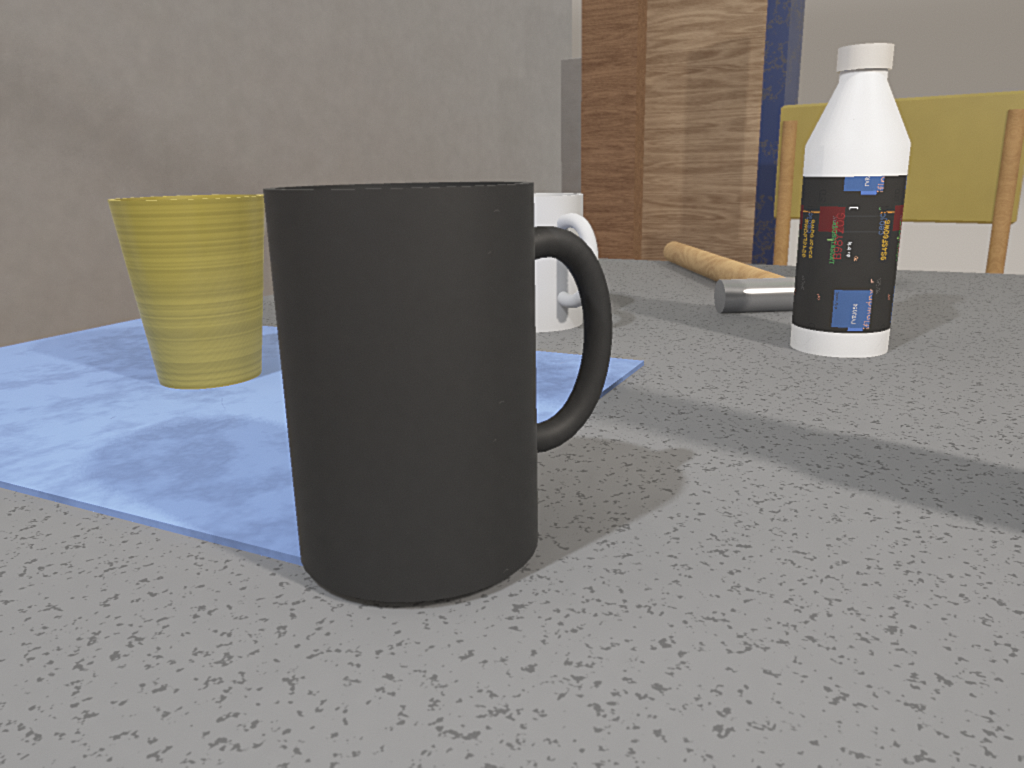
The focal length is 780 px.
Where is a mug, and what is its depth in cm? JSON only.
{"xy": [420, 378], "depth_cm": 19.7}
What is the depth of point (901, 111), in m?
1.416
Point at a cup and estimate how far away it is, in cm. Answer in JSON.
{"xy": [197, 283], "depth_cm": 40.6}
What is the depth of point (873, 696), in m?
0.176
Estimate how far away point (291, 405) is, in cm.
21.5
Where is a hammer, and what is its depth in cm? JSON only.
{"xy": [735, 291], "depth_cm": 61.0}
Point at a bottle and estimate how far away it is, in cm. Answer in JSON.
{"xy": [851, 213], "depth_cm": 45.6}
